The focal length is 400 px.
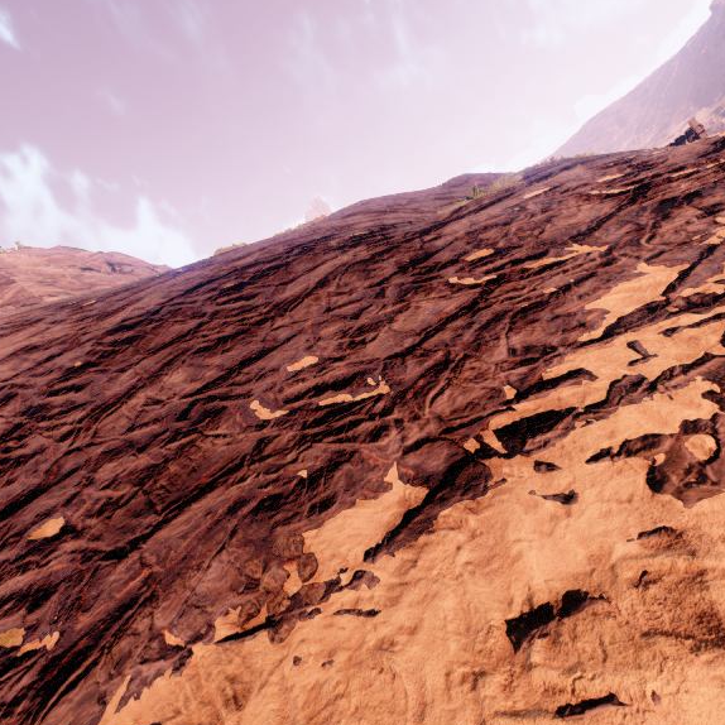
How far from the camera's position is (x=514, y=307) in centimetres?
411

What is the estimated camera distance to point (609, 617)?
1.41 m

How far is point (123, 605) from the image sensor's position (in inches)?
111

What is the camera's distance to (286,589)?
231 centimetres

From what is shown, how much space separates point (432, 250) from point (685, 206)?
10.5ft

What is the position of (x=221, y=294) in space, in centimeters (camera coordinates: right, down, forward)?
(-272, -132, 781)

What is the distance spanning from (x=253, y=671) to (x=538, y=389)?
2.34 meters

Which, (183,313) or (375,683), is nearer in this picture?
(375,683)

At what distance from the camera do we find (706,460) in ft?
5.75

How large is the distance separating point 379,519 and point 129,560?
7.05ft

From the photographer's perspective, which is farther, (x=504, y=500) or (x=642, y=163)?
(x=642, y=163)

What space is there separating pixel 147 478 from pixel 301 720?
3.20 m

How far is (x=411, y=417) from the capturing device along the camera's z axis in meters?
3.24

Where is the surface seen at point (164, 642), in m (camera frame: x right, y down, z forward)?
(-1.15, 1.63, 2.38)

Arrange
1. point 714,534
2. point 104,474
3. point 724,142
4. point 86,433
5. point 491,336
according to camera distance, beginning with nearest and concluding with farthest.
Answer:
point 714,534, point 491,336, point 104,474, point 86,433, point 724,142

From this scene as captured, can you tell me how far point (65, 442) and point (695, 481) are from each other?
6449mm

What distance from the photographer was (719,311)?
8.89 ft

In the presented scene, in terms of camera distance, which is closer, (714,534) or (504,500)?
(714,534)

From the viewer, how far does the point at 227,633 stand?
86.6 inches

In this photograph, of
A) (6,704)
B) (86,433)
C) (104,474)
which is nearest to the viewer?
(6,704)

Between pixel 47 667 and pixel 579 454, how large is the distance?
3.55m

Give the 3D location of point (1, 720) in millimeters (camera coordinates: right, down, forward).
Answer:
(-2169, 2151, 2468)

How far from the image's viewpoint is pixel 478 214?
749 cm
